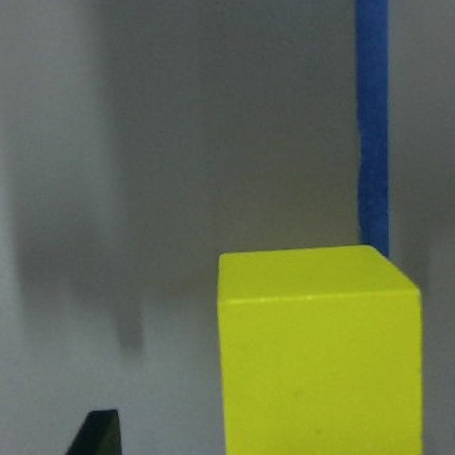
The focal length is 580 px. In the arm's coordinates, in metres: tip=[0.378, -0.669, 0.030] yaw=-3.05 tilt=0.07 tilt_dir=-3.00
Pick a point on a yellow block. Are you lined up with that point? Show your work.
Yellow block: pixel (322, 372)
Going straight down, the gripper lands at: (294, 420)
Gap right in the image ≈ 0.006 m
Gap up in the image ≈ 0.020 m
Image right, in the arm's axes = (cos(yaw), sin(yaw)) = (cos(-3.05), sin(-3.05)) = (-0.996, -0.091)
Image up, in the arm's axes = (-sin(yaw), cos(yaw)) = (0.091, -0.996)
Move = gap right × image right + gap up × image up = 0.006 × (-0.996, -0.091) + 0.020 × (0.091, -0.996) = (-0.004, -0.020) m
Target = tip + move = (0.378, -0.669) + (-0.004, -0.020) = (0.374, -0.689) m
Distance to move = √((-0.004)² + (-0.020)²) = 0.02040 m
Lined up (within 0.02 m)? 0.02040 ≥ 0.02, so no
